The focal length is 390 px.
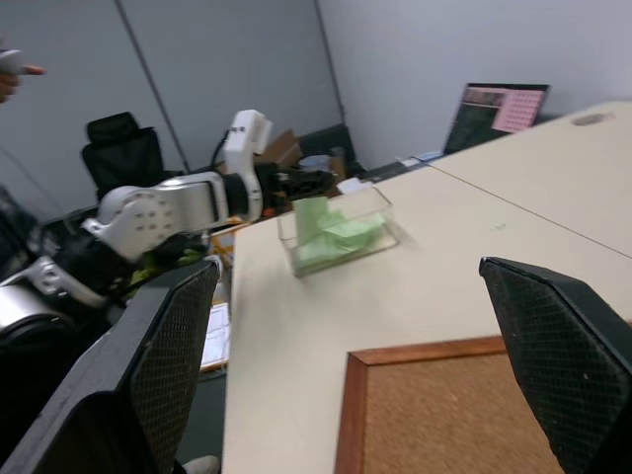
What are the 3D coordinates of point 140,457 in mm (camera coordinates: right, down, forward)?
(-27, 35, 61)

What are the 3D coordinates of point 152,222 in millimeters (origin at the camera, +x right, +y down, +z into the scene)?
(-154, -13, 377)

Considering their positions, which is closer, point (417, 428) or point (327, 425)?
point (417, 428)

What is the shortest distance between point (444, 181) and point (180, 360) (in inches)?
24.39

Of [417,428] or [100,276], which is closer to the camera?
[417,428]

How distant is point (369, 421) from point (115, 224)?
10.96 inches

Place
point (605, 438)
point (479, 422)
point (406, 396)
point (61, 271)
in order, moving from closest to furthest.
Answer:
point (605, 438) → point (479, 422) → point (406, 396) → point (61, 271)

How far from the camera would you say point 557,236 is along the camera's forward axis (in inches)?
16.11

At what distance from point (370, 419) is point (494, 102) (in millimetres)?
896

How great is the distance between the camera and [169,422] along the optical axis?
68 millimetres

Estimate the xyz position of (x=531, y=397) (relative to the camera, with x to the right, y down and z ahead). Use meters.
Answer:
(0.046, 0.034, 0.081)

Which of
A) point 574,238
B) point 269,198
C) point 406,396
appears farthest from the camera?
point 269,198

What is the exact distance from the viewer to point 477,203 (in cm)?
53.3

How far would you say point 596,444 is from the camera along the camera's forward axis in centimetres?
6.2

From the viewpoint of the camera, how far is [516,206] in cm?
49.2

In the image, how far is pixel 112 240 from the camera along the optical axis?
36.2 centimetres

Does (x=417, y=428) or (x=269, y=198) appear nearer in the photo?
(x=417, y=428)

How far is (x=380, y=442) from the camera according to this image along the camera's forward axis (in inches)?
9.72

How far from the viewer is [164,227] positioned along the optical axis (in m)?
0.386

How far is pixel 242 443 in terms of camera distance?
0.988 feet

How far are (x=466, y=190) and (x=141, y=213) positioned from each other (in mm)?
450

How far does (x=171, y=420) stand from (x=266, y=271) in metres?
0.473
